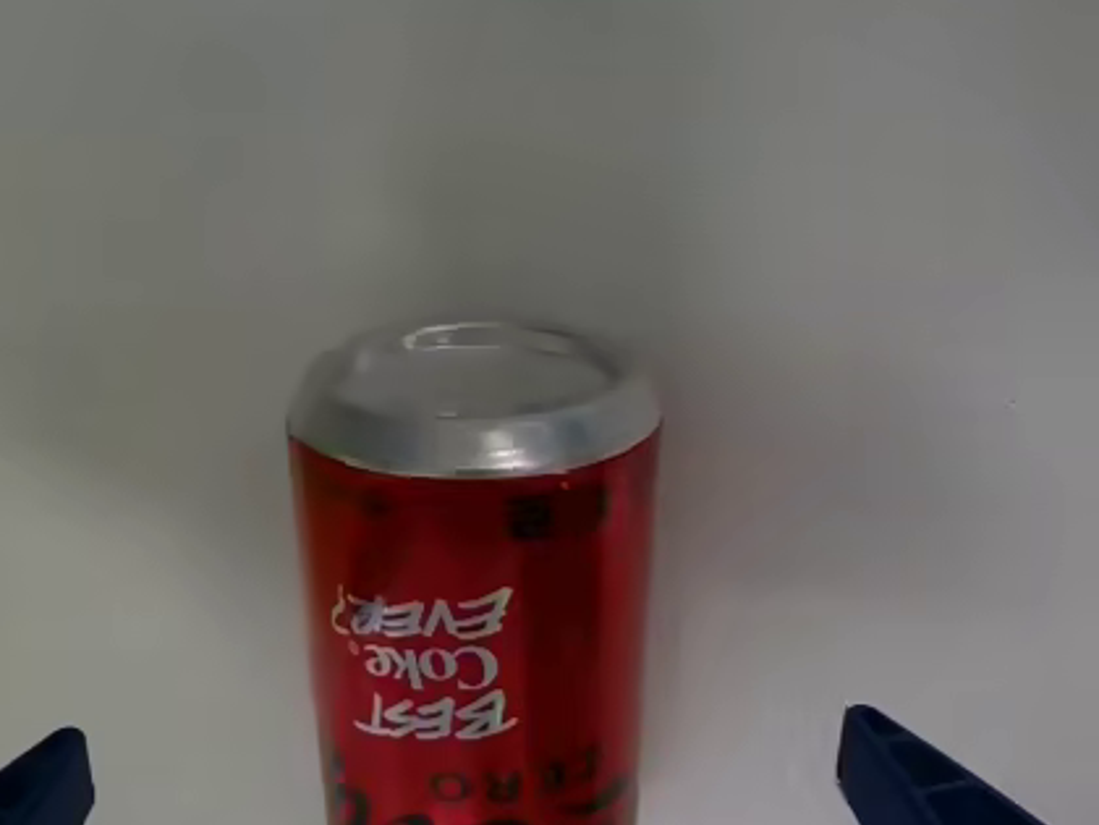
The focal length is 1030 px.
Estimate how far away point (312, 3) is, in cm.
15.9
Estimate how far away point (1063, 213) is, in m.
0.14
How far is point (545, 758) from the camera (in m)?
0.14
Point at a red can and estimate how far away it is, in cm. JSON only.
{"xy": [474, 671], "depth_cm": 13.6}
